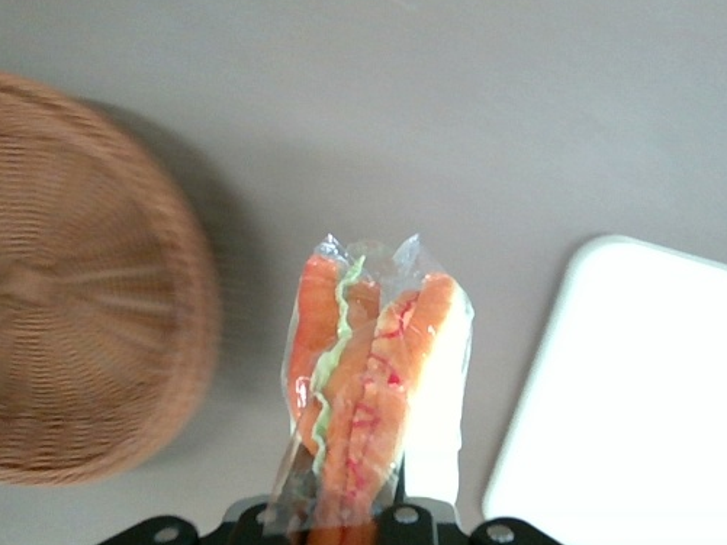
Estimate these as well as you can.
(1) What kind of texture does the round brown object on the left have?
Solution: It has a woven wicker texture.
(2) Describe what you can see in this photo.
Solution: A black gripper at the bottom edge is at a clear plastic package holding what looks like a hot dog in a bun, possibly a toy. A round brown wicker basket is partly in view on the left, and a white object with rounded corners is on the right. They are all seen against a plain grey surface.
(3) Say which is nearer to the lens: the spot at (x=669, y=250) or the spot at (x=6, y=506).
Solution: the spot at (x=669, y=250)
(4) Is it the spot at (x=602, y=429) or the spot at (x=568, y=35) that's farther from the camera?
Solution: the spot at (x=602, y=429)
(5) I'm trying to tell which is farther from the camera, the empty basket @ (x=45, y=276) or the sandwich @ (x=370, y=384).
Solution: the empty basket
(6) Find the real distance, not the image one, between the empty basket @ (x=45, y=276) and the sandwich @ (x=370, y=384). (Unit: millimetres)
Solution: about 381 millimetres
